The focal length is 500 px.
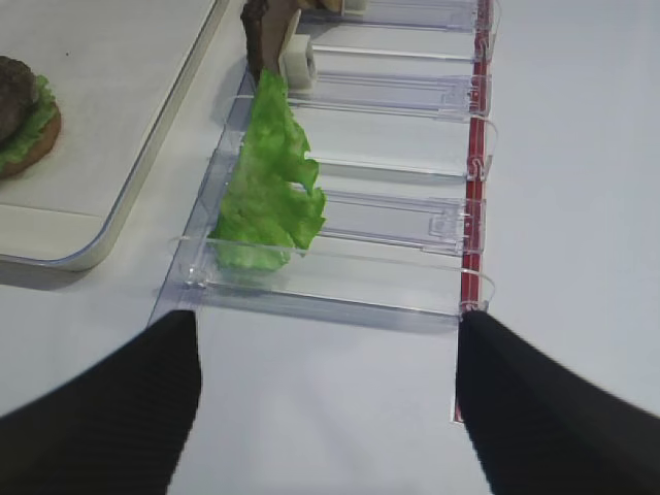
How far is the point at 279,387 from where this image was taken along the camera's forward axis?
0.916 feet

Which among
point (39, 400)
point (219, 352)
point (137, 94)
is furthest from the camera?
point (137, 94)

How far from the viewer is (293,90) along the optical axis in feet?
1.263

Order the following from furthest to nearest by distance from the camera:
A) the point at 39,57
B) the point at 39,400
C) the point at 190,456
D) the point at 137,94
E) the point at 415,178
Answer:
1. the point at 39,57
2. the point at 137,94
3. the point at 415,178
4. the point at 190,456
5. the point at 39,400

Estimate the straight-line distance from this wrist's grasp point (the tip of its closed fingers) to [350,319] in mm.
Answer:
177

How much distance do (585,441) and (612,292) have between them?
0.265 m

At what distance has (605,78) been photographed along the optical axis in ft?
1.267

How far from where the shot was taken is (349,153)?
1.196 feet

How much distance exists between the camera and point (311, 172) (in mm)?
250

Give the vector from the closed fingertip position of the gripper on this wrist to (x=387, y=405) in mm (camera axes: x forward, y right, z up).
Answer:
(148, 30, -68)

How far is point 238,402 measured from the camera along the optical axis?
27.6 centimetres

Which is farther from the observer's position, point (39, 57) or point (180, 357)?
point (39, 57)

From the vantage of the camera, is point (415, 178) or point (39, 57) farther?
point (39, 57)

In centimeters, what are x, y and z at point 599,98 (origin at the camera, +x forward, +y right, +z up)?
(37.7, 19.8, 9.9)

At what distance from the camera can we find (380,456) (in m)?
0.258

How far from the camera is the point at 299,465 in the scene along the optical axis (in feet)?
0.846

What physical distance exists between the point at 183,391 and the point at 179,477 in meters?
0.181

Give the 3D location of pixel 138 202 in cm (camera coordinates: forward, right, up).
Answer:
(35.2, -13.5, 2.0)

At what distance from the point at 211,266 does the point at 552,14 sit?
350 mm

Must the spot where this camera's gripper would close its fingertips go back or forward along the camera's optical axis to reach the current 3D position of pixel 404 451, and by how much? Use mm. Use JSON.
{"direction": "forward", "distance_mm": 136}

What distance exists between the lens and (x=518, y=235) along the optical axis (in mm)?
320

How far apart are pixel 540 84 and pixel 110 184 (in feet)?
1.074

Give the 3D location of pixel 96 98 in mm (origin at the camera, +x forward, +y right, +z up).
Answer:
(406, -189, 107)

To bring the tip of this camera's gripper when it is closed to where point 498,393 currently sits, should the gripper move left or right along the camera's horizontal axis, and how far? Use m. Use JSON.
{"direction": "right", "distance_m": 0.032}

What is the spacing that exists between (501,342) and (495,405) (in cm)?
1.2

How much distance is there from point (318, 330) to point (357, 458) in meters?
0.072

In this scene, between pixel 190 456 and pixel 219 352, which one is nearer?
pixel 190 456
